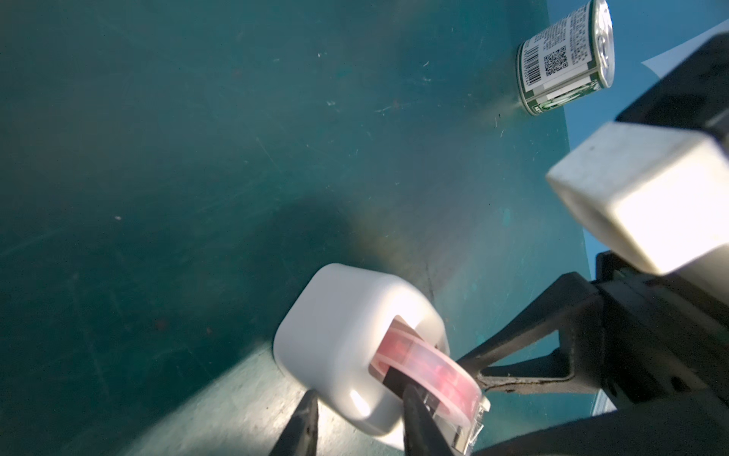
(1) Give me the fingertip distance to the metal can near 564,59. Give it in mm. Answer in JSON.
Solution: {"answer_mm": 299}
